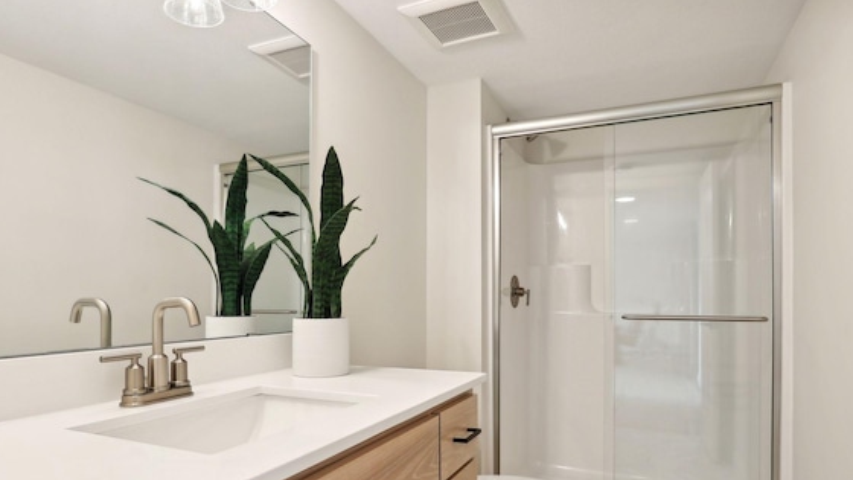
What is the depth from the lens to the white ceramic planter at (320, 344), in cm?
136.6
